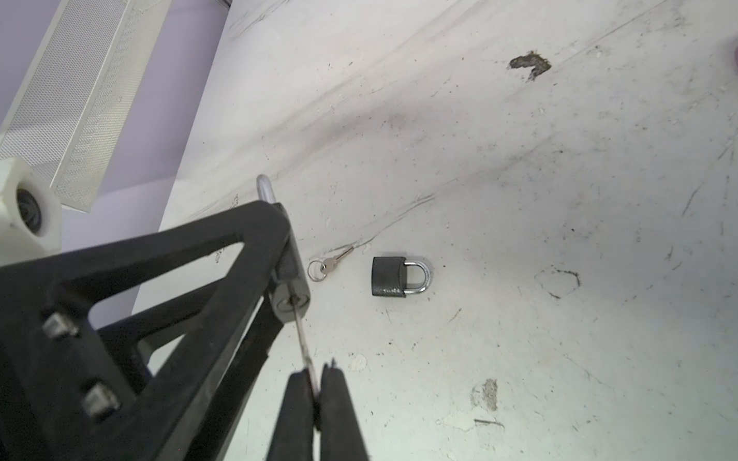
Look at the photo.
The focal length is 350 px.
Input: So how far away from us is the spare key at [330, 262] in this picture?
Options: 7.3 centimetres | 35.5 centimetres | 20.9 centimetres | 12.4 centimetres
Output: 35.5 centimetres
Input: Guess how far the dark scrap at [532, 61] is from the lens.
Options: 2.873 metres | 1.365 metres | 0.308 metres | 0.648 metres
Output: 0.308 metres
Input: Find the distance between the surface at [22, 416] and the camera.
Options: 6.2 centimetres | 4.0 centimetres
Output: 6.2 centimetres
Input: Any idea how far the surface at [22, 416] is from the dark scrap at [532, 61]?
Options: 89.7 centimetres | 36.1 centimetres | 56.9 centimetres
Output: 36.1 centimetres
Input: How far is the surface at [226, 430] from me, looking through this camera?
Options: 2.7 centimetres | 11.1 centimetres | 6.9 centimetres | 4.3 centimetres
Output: 11.1 centimetres
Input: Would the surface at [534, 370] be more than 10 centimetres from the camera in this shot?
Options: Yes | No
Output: Yes
